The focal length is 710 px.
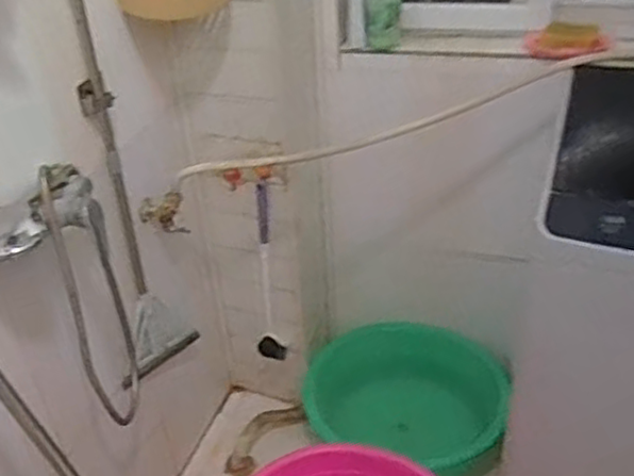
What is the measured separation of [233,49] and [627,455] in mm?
1041

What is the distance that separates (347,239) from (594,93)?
66.4 centimetres

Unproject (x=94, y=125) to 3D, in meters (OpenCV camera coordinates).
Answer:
(-0.390, -0.196, 1.230)

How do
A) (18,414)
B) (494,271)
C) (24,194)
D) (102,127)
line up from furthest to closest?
(494,271), (102,127), (24,194), (18,414)

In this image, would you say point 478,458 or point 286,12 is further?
point 478,458

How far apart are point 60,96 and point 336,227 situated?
852mm

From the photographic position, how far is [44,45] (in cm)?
110.5

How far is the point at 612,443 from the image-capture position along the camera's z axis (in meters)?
1.212

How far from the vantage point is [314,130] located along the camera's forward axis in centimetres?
162.9

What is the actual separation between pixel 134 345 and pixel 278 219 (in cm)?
42.4

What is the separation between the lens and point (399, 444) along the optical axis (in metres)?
1.780

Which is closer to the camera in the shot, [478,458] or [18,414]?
[18,414]

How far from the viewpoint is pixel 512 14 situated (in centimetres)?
152.5

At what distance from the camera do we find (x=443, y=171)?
1635 mm

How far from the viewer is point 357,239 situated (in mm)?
1833

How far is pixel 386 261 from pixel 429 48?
547 millimetres

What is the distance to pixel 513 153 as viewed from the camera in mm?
1538

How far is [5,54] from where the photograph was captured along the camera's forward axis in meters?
1.036

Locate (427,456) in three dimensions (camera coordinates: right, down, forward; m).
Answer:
(0.276, 0.551, 1.790)

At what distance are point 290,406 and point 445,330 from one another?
479 millimetres

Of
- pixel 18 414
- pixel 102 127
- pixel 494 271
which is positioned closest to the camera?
pixel 18 414

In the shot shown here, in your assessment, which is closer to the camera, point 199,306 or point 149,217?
point 149,217

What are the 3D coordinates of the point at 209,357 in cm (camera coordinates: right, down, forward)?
(-28.5, 31.4, 183.9)
